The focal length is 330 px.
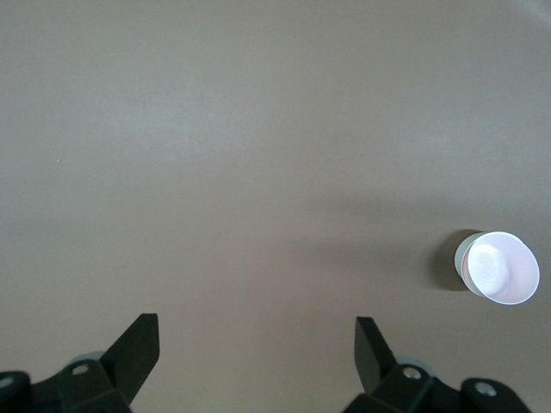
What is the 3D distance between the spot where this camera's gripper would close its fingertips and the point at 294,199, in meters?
0.447

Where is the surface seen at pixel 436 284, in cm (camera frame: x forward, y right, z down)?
(62.4, 29.7, 14.0)

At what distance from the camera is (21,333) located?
2.098ft

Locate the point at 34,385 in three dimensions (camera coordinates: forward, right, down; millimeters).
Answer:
(104, -77, 55)

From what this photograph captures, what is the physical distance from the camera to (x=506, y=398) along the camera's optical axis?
3.62 inches

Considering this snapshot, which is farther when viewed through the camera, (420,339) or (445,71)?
(420,339)

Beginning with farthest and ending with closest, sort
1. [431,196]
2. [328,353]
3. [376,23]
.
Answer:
[328,353] > [431,196] > [376,23]

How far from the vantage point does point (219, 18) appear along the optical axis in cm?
55.6

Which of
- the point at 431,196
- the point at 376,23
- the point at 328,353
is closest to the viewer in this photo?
the point at 376,23

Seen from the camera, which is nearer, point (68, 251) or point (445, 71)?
point (445, 71)

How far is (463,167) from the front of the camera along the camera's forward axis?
0.594m

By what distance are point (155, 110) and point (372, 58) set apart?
0.384m

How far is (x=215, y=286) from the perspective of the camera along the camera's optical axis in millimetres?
625

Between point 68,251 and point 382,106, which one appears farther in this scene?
point 68,251

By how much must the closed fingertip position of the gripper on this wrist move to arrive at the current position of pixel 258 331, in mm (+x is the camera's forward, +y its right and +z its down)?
(473, -27, 171)

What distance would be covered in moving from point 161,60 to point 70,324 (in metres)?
0.522

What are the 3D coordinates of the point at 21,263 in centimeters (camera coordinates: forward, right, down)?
(61.9, -48.0, 10.0)

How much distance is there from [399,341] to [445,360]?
10.2 centimetres

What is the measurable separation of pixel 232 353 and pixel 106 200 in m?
0.373

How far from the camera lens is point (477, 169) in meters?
0.594

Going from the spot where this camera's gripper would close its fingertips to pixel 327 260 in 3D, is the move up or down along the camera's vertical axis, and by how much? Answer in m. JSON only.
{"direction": "down", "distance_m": 0.031}

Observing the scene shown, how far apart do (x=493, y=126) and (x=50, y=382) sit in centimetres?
68.9

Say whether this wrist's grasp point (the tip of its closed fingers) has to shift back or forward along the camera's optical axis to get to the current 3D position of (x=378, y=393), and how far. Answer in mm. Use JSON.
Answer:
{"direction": "back", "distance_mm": 72}

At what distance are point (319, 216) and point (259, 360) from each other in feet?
1.004

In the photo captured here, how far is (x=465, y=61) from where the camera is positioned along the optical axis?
0.567m

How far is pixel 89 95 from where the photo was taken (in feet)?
1.886

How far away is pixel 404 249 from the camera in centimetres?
61.5
